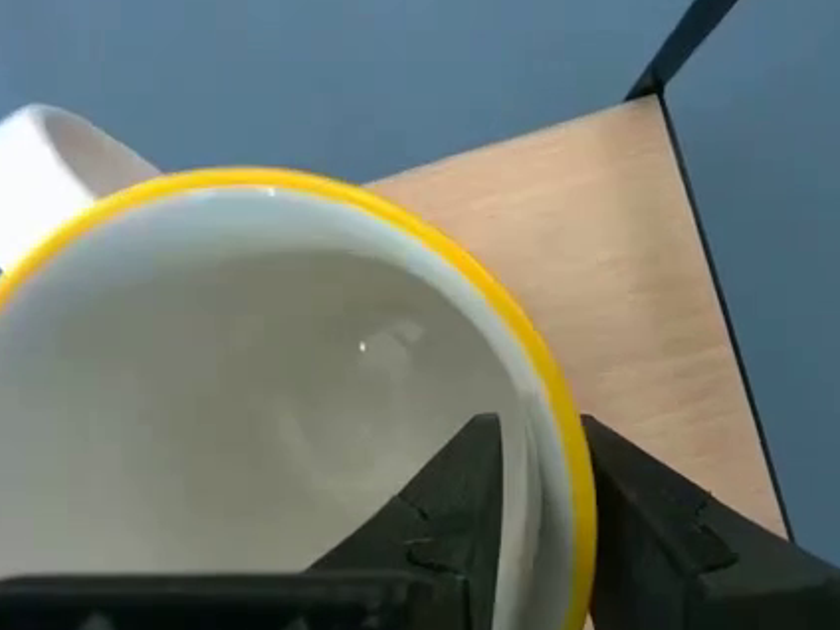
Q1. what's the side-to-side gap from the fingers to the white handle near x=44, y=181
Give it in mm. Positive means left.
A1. +79

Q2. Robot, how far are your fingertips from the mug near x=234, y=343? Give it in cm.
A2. 6.7

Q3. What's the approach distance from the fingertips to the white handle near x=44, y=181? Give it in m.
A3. 0.007

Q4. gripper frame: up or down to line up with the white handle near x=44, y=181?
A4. up

